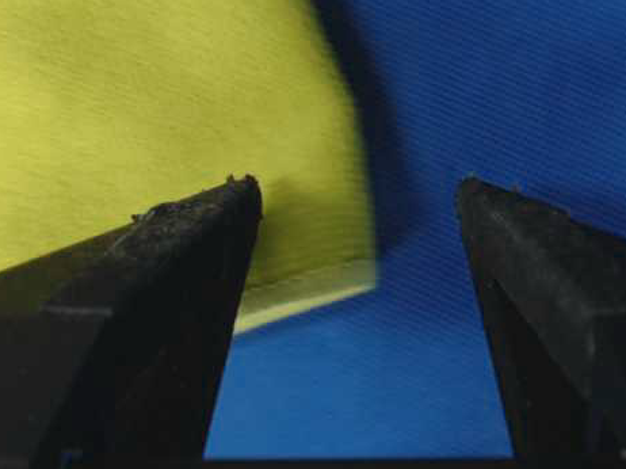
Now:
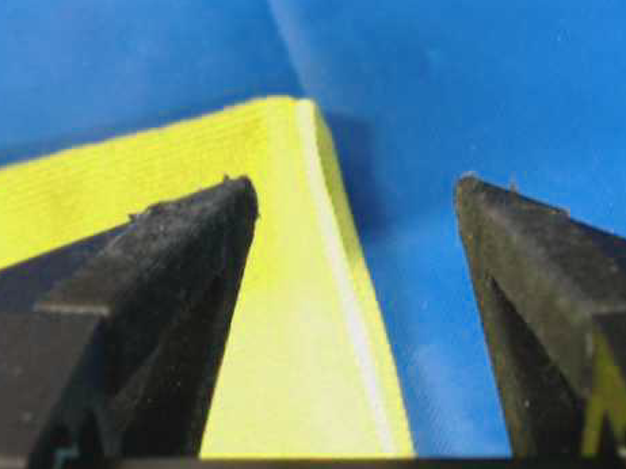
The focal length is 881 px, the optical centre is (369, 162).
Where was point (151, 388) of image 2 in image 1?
on the gripper
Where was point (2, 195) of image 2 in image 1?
out of view
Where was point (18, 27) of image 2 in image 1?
out of view
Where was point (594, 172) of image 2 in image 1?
out of view
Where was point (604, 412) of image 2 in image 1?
on the gripper
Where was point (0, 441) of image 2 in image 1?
on the gripper
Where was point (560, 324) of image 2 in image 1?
on the gripper
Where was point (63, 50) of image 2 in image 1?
out of view
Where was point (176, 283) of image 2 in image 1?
on the gripper
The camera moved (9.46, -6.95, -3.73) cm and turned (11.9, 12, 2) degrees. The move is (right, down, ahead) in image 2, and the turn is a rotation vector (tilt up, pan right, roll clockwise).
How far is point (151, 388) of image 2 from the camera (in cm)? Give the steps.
Match in image 1: it moves with the camera, so can't triangulate
Depth ≈ 11.9 cm
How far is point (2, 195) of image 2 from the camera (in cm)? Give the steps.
Match in image 1: out of view, so can't triangulate
Depth ≈ 24.4 cm
